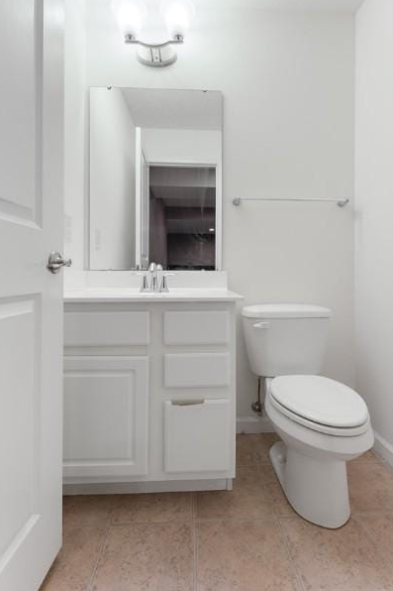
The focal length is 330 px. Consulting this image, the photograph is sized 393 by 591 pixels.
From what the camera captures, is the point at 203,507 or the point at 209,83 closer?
the point at 203,507

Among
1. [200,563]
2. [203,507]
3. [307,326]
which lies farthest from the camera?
[307,326]

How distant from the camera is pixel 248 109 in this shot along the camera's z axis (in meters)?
1.77

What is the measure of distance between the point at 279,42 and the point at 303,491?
7.06ft

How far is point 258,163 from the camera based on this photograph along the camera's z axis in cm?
179

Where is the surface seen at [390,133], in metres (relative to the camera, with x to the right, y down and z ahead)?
(0.91, -0.76, 1.48)

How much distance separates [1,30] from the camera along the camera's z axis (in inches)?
26.5

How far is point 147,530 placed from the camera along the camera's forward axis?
3.95 ft

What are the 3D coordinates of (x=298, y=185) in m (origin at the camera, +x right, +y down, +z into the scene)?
(0.57, -0.61, 1.80)

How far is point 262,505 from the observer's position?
131cm

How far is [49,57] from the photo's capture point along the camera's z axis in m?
0.86

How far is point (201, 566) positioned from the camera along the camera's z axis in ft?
3.45

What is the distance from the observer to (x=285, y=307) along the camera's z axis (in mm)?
1655

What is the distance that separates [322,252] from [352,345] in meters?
0.55

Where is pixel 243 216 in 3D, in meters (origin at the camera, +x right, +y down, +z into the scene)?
(0.26, -0.44, 1.81)

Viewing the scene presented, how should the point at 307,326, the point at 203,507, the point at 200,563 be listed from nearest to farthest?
the point at 200,563, the point at 203,507, the point at 307,326

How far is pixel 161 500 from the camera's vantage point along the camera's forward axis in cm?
135

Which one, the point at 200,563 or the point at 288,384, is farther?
the point at 288,384

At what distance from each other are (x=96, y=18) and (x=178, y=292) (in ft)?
4.95

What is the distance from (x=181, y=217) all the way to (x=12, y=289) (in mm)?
1147

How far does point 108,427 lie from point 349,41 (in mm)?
2281

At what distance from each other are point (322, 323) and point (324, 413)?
1.88ft
